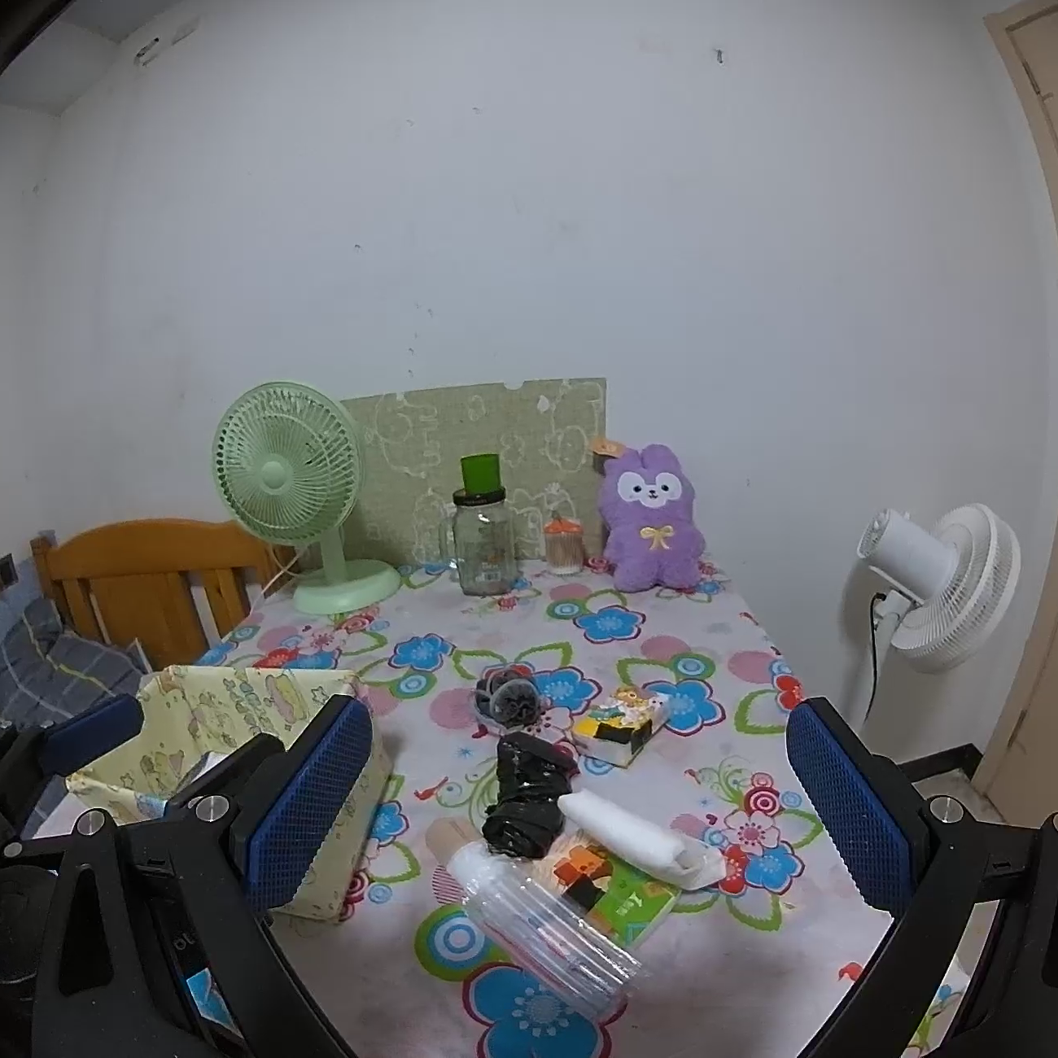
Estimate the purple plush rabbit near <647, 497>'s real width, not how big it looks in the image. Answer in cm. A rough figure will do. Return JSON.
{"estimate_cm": 12}
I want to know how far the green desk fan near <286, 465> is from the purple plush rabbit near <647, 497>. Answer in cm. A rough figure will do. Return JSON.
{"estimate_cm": 48}
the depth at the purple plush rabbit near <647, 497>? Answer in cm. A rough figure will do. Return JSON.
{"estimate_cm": 68}
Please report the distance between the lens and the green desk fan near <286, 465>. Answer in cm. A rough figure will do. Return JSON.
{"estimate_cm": 53}
